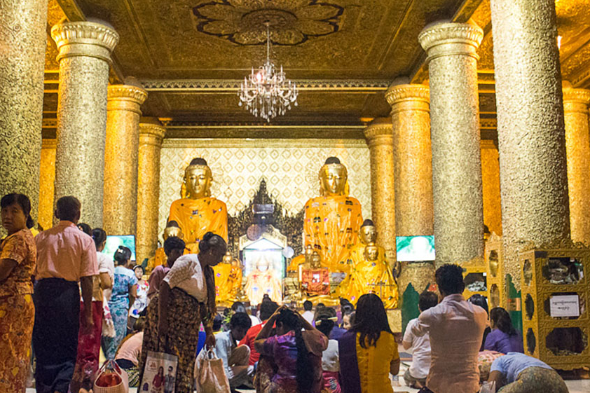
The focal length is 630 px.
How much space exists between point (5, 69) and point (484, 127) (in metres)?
13.3

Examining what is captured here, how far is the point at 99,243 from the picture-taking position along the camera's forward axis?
601 cm

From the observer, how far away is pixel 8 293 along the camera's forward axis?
381 cm

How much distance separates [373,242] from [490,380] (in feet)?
22.7

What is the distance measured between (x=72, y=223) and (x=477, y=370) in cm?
296

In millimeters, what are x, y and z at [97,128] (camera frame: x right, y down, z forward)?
(-2914, -1002, 9346)

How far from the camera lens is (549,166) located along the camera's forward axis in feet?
20.9

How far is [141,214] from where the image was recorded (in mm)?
14619

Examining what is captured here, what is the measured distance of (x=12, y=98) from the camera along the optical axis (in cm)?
612

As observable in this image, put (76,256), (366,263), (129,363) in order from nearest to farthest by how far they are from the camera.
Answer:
(76,256) → (129,363) → (366,263)

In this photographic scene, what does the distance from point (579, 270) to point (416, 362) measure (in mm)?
1942

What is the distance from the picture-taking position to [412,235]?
11.8 meters

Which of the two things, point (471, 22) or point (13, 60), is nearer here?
point (13, 60)

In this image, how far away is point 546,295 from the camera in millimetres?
6094

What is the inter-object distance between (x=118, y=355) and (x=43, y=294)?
1.46 m

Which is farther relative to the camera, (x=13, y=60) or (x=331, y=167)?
(x=331, y=167)

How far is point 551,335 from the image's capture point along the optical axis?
6.17m

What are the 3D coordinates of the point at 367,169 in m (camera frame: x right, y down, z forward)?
(1.88, -0.69, 16.40)

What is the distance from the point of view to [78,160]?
902 cm

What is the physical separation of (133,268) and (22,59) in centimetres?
266

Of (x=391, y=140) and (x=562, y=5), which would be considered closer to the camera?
(x=562, y=5)

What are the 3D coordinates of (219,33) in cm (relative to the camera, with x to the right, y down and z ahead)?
(-129, -280, 1091)

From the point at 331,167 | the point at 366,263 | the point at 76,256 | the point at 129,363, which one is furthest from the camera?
the point at 331,167
